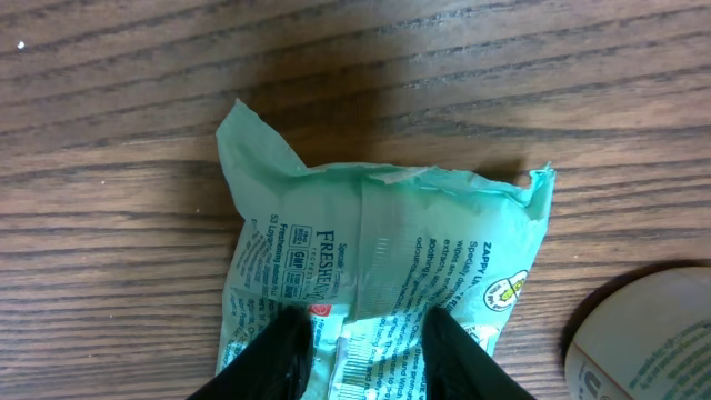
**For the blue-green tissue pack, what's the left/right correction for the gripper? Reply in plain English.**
From here, 0.6 centimetres to the right.

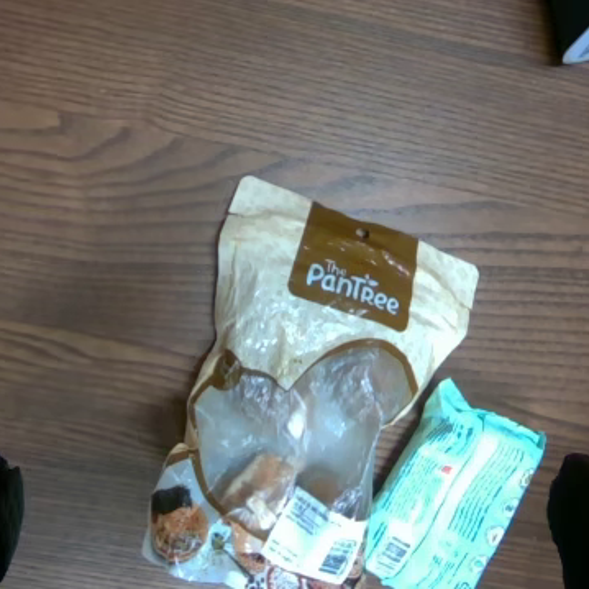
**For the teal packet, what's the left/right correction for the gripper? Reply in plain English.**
From here, 10.2 centimetres to the right.

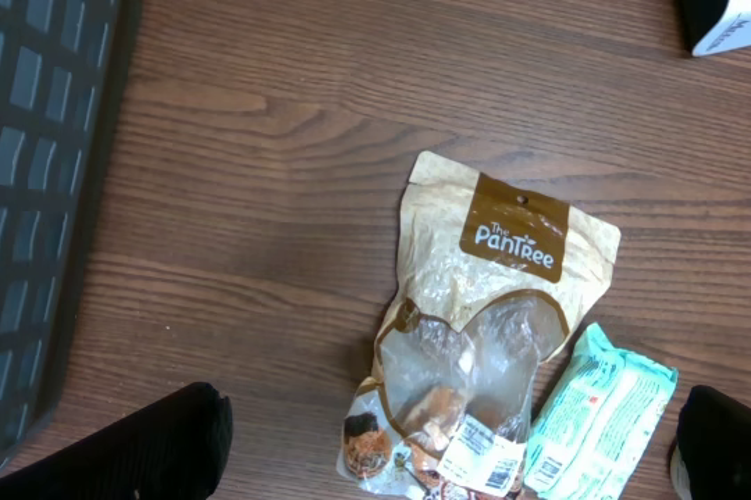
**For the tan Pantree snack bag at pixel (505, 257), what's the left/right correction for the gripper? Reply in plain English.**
From here, 4.1 centimetres to the right.

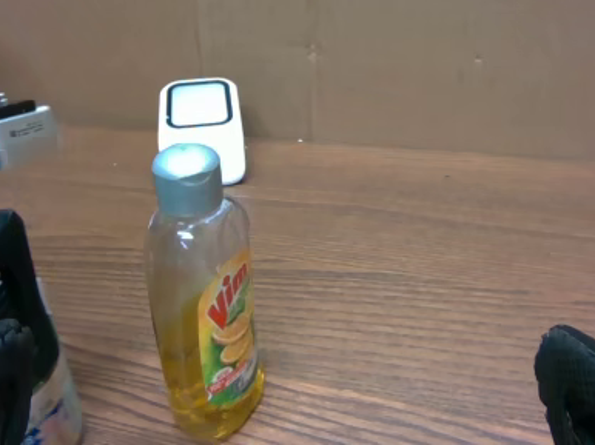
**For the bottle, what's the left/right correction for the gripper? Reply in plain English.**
From here, 4.7 centimetres to the left.

